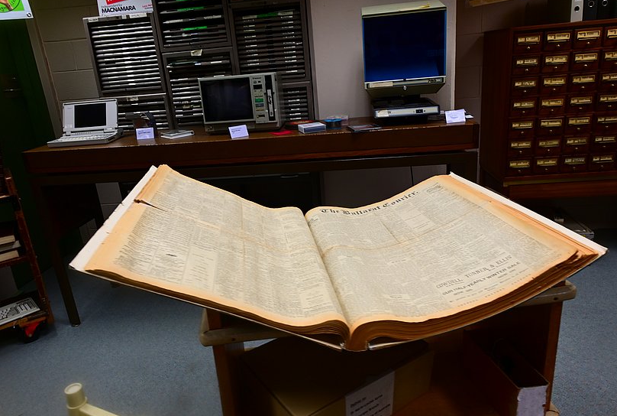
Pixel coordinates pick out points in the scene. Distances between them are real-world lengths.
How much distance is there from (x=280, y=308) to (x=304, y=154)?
1329 millimetres

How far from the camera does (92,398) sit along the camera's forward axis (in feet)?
4.71

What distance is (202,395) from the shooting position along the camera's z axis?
1416 mm

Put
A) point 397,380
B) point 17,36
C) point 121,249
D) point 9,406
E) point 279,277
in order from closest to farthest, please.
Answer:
point 121,249, point 279,277, point 397,380, point 9,406, point 17,36

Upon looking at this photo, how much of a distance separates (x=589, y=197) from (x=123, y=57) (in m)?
2.83

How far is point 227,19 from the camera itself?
2.06 m

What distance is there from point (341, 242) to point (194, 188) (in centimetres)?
24

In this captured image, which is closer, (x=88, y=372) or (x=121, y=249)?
(x=121, y=249)

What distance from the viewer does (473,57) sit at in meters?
2.43

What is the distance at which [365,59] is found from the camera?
194 centimetres

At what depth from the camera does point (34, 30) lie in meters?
2.48

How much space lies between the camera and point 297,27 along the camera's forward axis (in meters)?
2.09

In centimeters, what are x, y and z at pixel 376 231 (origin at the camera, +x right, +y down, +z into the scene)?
(10, 3, 63)

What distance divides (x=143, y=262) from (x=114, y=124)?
1.76 metres

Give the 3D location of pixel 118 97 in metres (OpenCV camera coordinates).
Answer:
(-1.01, -0.59, 2.22)

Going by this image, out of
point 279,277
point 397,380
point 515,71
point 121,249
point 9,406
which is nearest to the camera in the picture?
point 121,249

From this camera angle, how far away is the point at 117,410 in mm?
1373

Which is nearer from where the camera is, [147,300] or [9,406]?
[9,406]

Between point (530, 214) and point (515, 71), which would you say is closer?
point (530, 214)

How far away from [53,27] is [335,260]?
2740 millimetres

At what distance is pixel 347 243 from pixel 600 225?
8.91 feet

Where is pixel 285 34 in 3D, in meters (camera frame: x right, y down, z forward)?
(-0.11, -0.87, 2.10)

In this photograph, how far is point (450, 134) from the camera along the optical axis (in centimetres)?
165
